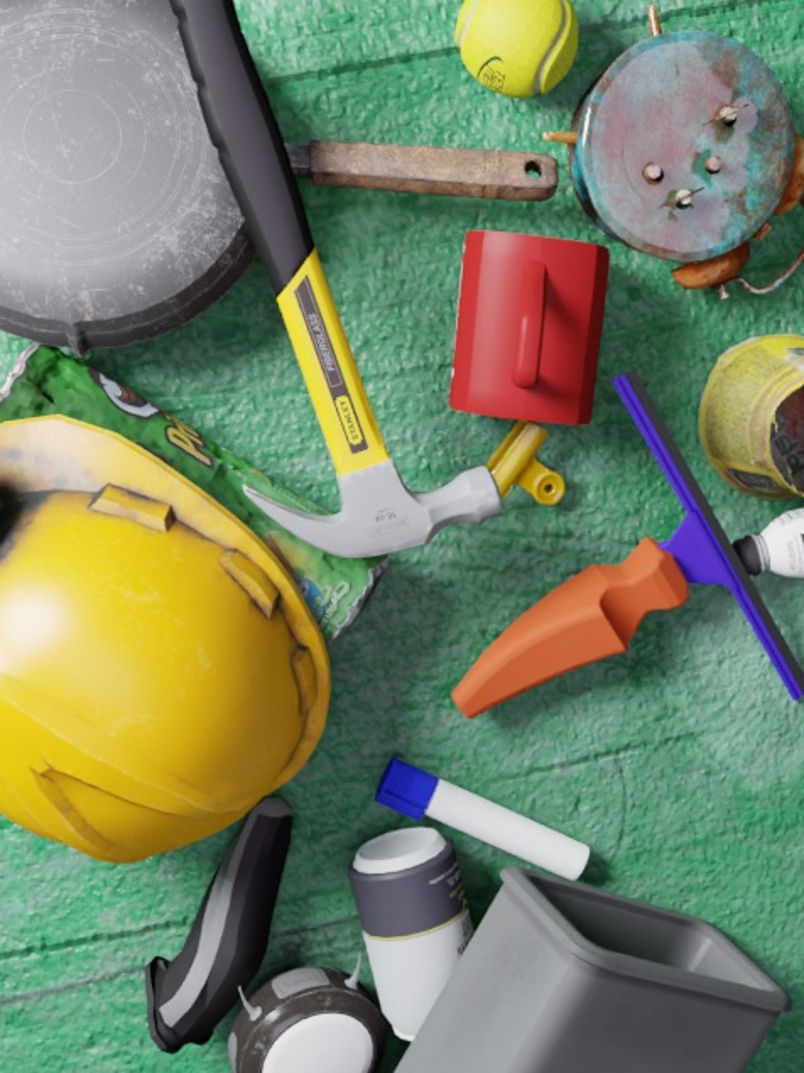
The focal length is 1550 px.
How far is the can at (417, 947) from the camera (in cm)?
92.6
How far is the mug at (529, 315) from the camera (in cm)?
84.2
